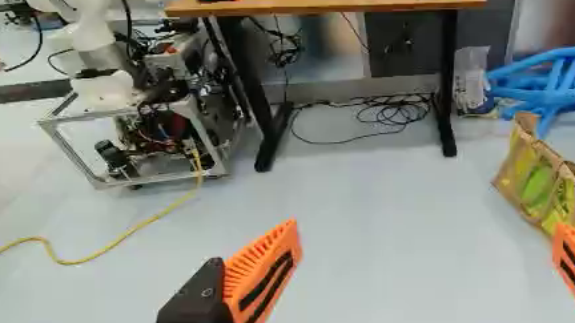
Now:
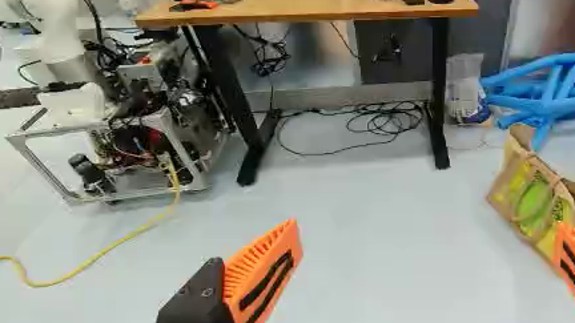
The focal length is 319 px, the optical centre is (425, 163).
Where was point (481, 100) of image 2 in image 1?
[486, 92]
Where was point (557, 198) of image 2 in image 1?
[560, 180]
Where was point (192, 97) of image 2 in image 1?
[211, 87]
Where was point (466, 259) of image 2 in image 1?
[474, 239]
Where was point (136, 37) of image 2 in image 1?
[156, 30]
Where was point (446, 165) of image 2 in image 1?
[453, 153]
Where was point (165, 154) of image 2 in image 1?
[190, 140]
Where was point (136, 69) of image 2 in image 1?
[162, 59]
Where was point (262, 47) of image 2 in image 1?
[279, 39]
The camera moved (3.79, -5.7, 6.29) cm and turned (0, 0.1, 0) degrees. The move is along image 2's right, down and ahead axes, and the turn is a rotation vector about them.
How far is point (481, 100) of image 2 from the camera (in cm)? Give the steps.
In image 1: (486, 92)
Lens distortion: small
With the camera's turn undone = (486, 92) rotated by (0, -0.1, 0) degrees = (485, 92)
Shift in y = 92 - 100 = -8 px, too small to triangulate
Depth ≈ 172.0 cm
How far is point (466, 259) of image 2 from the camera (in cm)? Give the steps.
In image 1: (474, 239)
Lens distortion: small
With the camera's turn undone = (474, 239) rotated by (0, -0.1, 0) degrees = (473, 239)
Shift in y = 239 - 259 = -20 px
Pixels from centre = 239 - 163 = 76 px
Depth = (focal length * move down - pixels from centre * move ahead) / shift = (319 * (-5.7) - 76 * 6.29) / (-20) = (-1818.3 - 478.04) / (-20) = -2296.34 / (-20) = 114.8 cm
